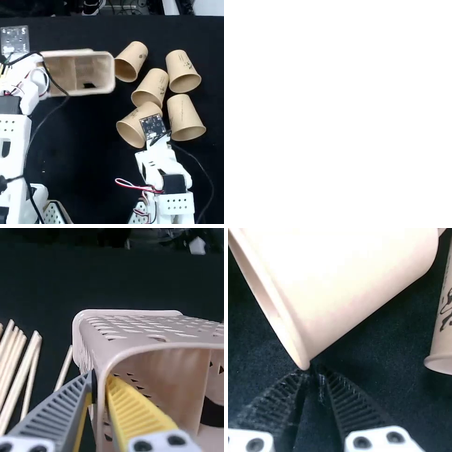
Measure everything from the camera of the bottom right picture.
* **the paper cup at pixel (334, 284) depth estimate (centimeters):** 9.1
* **the surface at (322, 379) distance from lens (centimeters):** 12.4
* **sensor-to-surface at (393, 274) distance (centimeters):** 10.9
* **the paper cup at pixel (334, 284) → the surface at (284, 307) length (centimeters):** 2.6
* **closest to lens, the surface at (420, 283) or the surface at (284, 307):** surface at (284, 307)
* **the surface at (344, 247) depth estimate (centimeters):** 9.2
